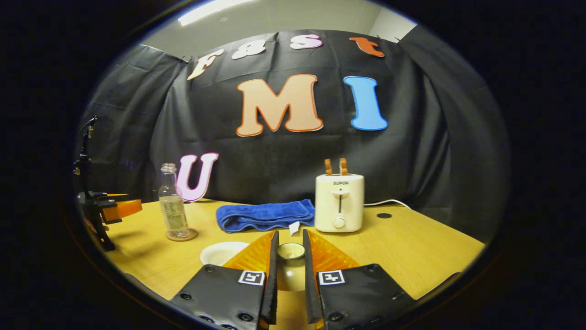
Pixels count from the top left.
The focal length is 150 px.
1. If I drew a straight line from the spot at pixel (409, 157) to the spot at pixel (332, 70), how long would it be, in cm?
57.5 centimetres
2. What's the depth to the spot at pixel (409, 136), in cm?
48.0 centimetres
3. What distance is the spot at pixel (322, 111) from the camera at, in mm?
580 millimetres
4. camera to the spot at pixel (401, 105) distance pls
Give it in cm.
48.1 centimetres
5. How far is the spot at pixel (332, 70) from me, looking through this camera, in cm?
54.6 centimetres
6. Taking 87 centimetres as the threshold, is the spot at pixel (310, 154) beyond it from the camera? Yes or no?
no
